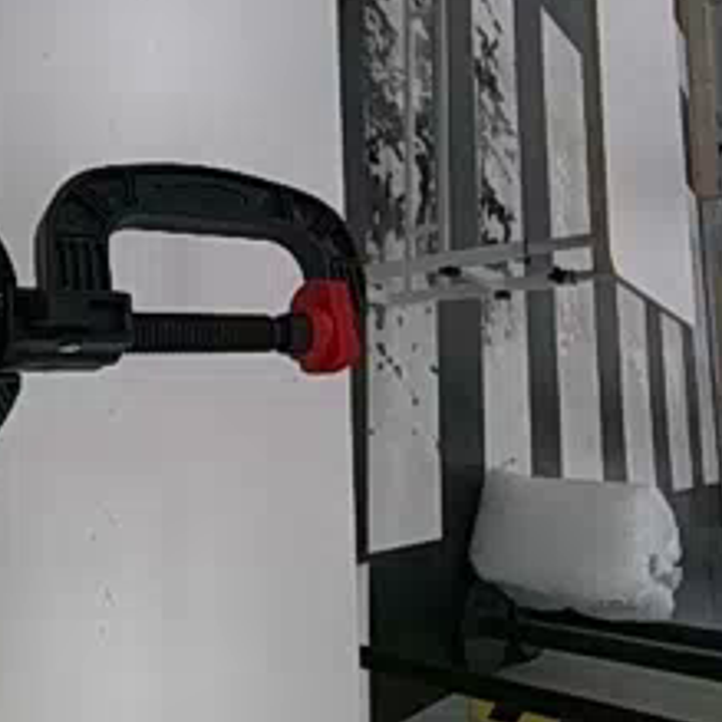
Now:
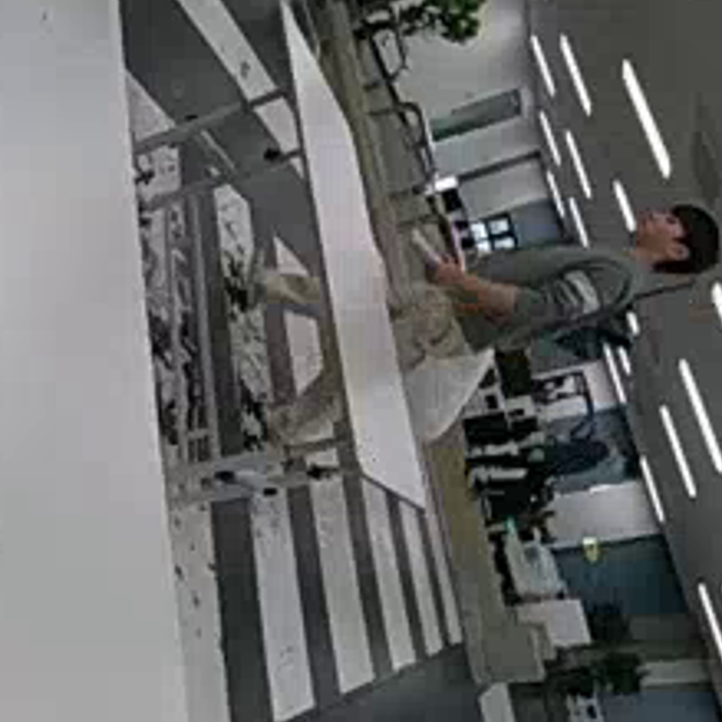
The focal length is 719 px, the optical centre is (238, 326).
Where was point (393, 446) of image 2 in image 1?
[663, 256]
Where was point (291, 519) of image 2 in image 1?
[528, 324]
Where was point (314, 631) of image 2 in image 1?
[543, 446]
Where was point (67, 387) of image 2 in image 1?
[220, 108]
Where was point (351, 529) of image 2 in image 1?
[598, 342]
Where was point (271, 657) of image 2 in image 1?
[492, 465]
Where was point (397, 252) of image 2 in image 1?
[705, 30]
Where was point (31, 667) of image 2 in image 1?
[160, 408]
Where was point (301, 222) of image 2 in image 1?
out of view
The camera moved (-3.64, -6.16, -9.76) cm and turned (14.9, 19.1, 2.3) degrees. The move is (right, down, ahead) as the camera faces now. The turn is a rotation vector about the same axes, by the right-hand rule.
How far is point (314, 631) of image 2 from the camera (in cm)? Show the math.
In image 1: (543, 446)
Lens distortion: small
Without the rotation = (543, 446) rotated by (-14.9, -19.1, -2.3) degrees = (306, 626)
Parallax in x = 306 − 314 = -8 px, too small to triangulate
Estimated depth ≈ 292.5 cm
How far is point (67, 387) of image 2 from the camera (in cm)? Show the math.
In image 1: (220, 108)
Lens distortion: small
Without the rotation = (220, 108) rotated by (-14.9, -19.1, -2.3) degrees = (-32, 301)
Parallax in x = -32 − 67 = -99 px
Pixels from centre = -32 − 238 = -270 px
Depth = (focal length × move right − pixels from centre × move ahead) / parallax = (719 × (-3.64) − (-270) × (-9.76)) / (-99) = (-2617.16 − 2635.2) / (-99) = -5252.36 / (-99) = 53.1 cm
